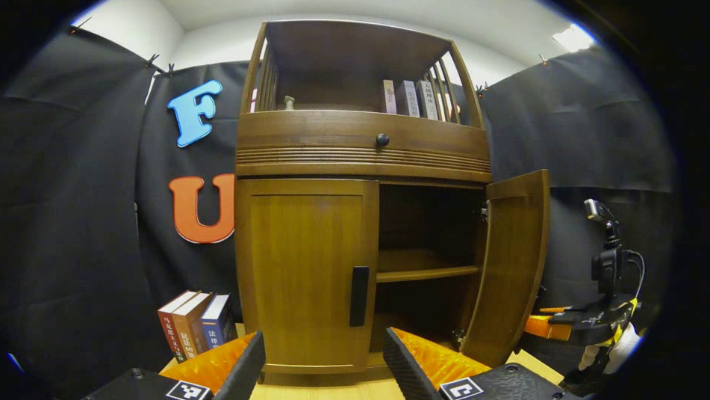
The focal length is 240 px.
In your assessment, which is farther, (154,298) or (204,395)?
(154,298)

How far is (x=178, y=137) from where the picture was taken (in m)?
0.728

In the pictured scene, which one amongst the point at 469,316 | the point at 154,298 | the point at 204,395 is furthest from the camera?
the point at 154,298

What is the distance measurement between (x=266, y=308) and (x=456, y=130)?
57.6cm

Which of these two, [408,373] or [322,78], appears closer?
[408,373]

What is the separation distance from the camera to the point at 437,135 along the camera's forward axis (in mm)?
464

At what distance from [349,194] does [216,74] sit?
92.0 cm

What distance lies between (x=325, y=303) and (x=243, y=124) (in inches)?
16.59

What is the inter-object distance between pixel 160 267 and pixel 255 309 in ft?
2.113

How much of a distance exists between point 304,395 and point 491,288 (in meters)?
0.548

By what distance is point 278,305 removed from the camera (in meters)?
0.399

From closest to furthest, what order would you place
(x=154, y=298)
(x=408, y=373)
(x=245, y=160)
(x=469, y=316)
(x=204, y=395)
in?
1. (x=204, y=395)
2. (x=408, y=373)
3. (x=245, y=160)
4. (x=469, y=316)
5. (x=154, y=298)

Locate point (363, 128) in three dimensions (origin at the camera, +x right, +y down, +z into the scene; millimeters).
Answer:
(20, -155, 438)

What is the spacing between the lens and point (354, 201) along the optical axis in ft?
1.402

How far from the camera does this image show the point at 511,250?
0.392m

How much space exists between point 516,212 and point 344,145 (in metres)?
0.359

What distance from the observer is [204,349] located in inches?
14.86

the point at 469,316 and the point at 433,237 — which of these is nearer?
the point at 469,316

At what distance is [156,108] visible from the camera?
26.03 inches

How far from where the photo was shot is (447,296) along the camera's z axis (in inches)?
23.53

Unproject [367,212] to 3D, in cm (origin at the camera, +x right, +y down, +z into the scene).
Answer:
(2.3, 2.6, 43.1)

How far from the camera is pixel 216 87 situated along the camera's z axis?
78.0 cm

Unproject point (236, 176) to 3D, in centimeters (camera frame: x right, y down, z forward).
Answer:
(-20.9, -5.2, 38.8)
